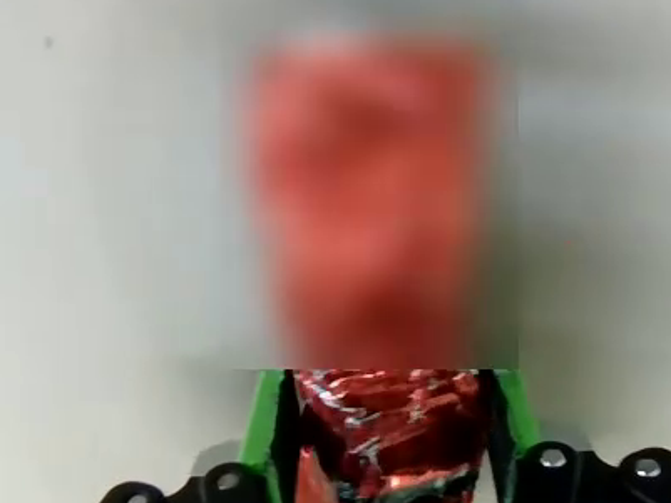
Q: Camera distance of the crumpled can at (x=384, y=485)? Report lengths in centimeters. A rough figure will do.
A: Roughly 12 centimeters
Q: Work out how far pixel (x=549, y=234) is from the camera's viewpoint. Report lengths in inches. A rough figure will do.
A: Roughly 6 inches
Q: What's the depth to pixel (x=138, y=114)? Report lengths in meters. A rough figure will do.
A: Roughly 0.16 meters
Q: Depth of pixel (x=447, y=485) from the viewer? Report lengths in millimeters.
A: Roughly 123 millimeters
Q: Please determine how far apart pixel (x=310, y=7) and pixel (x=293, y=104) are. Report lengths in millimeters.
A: Roughly 54 millimeters
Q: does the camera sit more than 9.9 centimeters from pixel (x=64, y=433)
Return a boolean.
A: True
